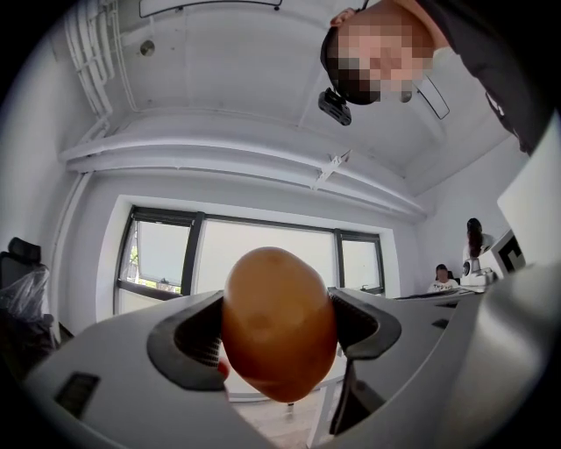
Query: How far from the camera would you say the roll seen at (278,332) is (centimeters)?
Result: Somewhere near 5.7 centimeters.
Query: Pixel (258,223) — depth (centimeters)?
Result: The camera is 140.9 centimeters from pixel (258,223).
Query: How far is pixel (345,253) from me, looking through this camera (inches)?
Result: Roughly 64.3 inches.
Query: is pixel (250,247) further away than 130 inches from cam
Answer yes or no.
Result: no
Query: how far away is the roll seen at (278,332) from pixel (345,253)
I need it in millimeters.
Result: Roughly 1827 millimeters.
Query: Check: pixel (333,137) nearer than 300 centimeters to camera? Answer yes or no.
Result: yes
